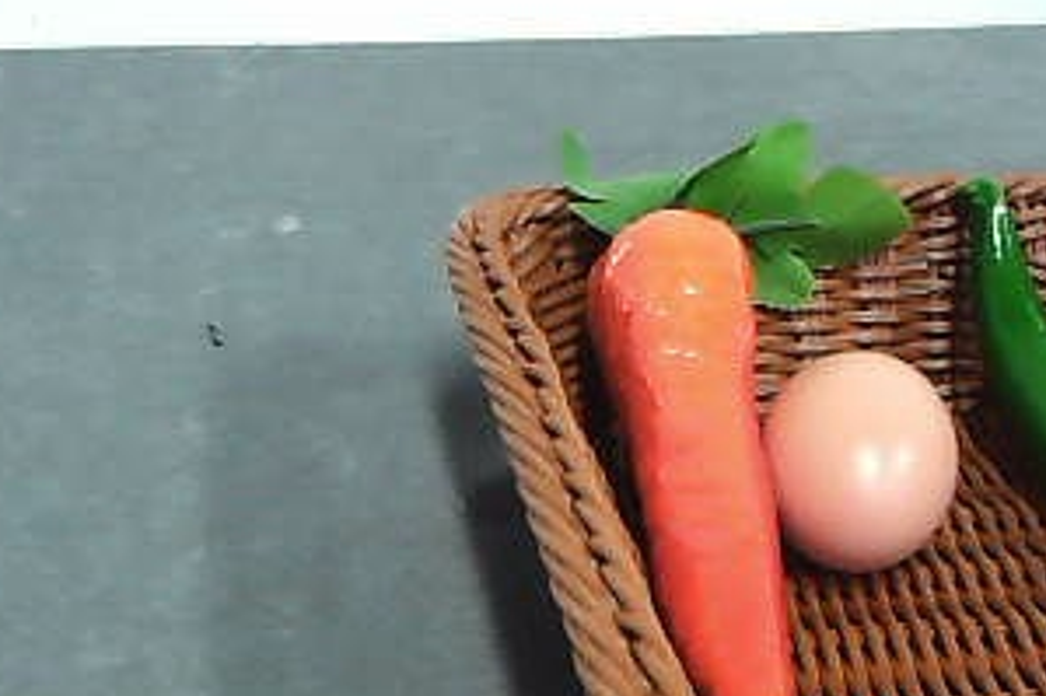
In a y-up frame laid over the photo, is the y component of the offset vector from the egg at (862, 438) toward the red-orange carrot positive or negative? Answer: Positive.
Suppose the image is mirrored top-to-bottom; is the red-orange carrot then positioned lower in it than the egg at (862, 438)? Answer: Yes.
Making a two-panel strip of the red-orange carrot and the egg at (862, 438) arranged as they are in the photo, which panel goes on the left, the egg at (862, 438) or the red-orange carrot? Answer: The red-orange carrot.
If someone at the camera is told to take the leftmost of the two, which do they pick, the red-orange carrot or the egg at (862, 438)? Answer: The red-orange carrot.
